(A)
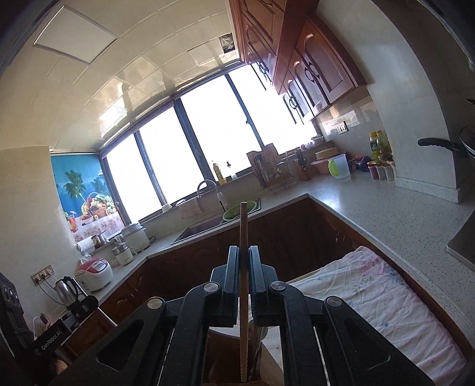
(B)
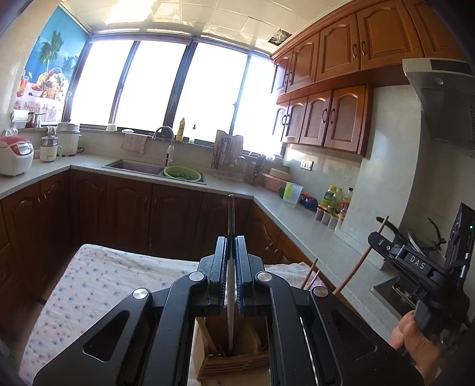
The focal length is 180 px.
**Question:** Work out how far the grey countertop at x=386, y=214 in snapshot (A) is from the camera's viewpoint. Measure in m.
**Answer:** Around 0.47 m.

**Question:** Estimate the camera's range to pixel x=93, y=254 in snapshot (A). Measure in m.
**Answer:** Around 1.30 m.

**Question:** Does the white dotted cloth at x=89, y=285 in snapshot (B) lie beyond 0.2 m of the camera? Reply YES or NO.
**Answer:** YES.

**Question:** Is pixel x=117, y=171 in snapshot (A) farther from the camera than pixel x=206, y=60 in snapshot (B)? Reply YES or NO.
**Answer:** YES.

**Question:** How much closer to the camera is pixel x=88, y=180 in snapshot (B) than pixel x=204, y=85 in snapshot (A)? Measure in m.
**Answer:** 0.74 m.

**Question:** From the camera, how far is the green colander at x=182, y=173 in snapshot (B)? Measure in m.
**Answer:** Around 1.40 m.

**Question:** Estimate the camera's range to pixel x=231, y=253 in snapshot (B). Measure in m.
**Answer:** Around 0.11 m.

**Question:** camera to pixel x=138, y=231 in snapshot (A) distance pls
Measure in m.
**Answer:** Around 1.71 m.

